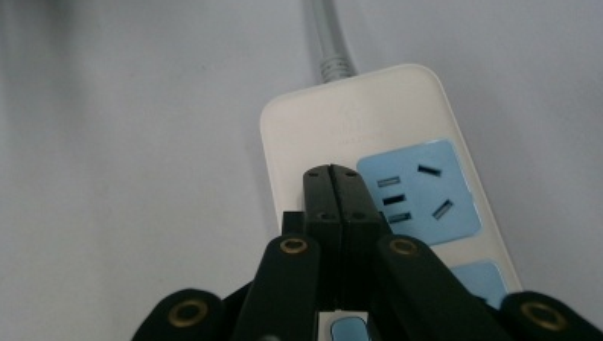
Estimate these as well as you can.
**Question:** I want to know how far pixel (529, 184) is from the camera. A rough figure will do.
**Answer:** 0.14 meters.

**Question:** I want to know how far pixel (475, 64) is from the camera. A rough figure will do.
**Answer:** 0.15 meters.

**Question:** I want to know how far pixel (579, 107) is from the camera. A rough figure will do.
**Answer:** 0.14 meters.

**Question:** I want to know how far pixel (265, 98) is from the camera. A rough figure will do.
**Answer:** 0.16 meters.

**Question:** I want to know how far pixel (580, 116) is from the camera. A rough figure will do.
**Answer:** 0.14 meters.

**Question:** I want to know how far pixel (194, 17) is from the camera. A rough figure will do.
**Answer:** 0.18 meters.

